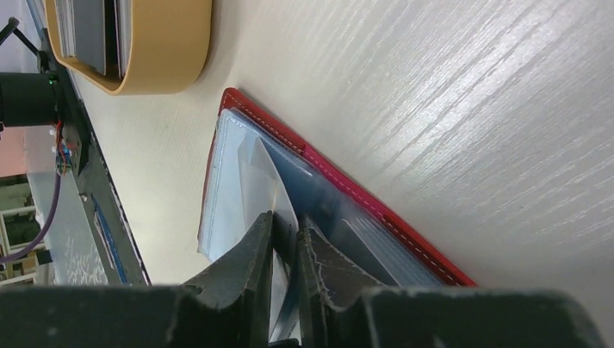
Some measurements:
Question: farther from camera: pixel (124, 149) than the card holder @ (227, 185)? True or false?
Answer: true

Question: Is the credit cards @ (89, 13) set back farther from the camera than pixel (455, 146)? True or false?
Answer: true

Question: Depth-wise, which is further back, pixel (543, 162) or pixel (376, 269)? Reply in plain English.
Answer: Looking at pixel (543, 162) and pixel (376, 269), the one further back is pixel (376, 269).

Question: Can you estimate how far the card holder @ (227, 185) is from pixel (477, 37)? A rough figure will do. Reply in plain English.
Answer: As the crow flies, pixel (477, 37) to the card holder @ (227, 185) is 13 centimeters.

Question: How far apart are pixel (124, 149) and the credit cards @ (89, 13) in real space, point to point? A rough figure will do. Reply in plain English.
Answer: The distance from pixel (124, 149) to the credit cards @ (89, 13) is 14 centimeters.

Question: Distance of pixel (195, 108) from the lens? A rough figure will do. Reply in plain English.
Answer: The picture puts pixel (195, 108) at a depth of 21 centimeters.

